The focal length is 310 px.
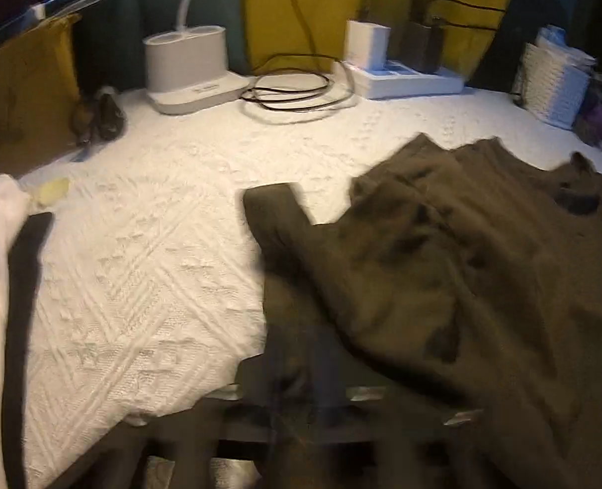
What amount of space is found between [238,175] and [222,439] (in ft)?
0.531

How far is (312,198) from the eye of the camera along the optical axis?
0.182 meters

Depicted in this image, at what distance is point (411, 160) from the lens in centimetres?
17.6

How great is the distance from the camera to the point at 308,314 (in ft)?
0.412

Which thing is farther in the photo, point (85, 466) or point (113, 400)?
point (113, 400)

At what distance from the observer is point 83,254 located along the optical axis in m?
0.143

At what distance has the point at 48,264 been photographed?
136 mm

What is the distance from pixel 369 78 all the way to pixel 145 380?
0.316 meters

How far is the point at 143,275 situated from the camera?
138mm

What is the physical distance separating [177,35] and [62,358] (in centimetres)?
30.7

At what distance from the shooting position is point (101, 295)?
12.8cm

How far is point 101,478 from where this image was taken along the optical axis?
4.1 centimetres

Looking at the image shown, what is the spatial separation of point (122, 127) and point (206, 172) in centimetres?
12.2

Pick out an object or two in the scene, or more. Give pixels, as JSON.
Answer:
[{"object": "dark strap", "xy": [20, 326]}]

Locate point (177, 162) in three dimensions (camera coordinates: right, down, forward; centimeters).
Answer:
(-8.7, -5.9, 20.1)

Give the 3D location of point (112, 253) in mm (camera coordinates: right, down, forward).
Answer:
(-103, 4, 145)

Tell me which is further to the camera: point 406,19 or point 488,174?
point 406,19

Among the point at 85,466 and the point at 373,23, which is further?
the point at 373,23
